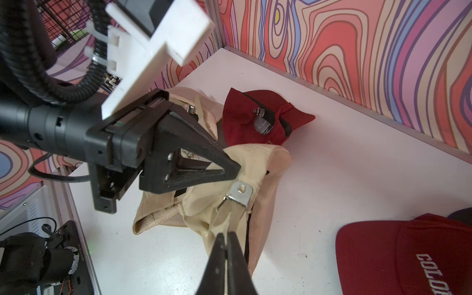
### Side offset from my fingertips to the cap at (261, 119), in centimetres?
Right: 8.6 cm.

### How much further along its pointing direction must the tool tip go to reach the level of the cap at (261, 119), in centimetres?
36.5 cm.

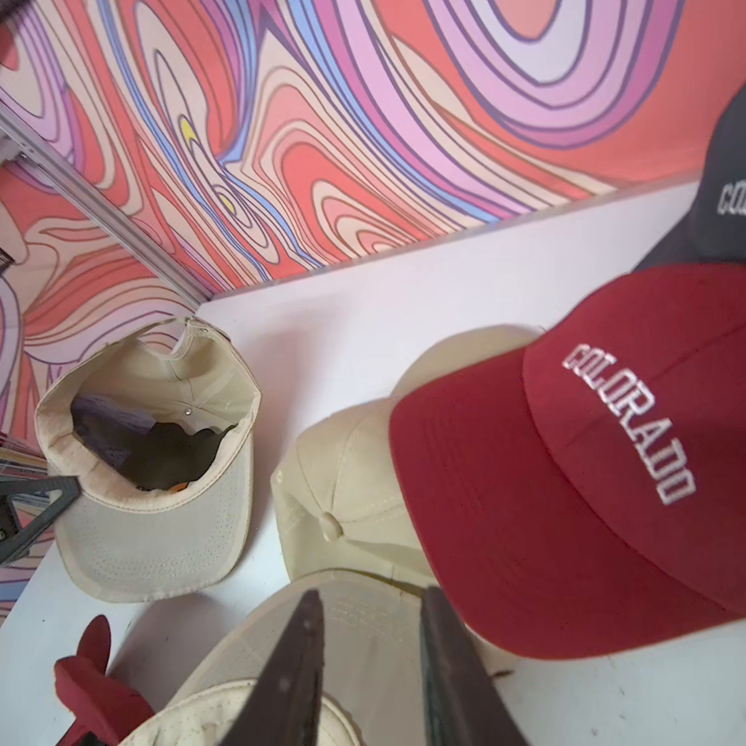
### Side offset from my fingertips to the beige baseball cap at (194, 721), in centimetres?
Left: 10.9 cm.

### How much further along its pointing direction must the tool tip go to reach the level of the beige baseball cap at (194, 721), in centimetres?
7.2 cm.

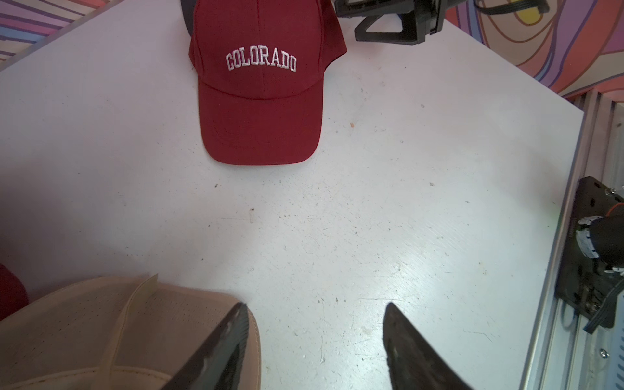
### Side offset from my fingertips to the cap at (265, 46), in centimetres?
Left: 5.1 cm.

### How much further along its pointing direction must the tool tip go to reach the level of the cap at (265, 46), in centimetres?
21.0 cm.

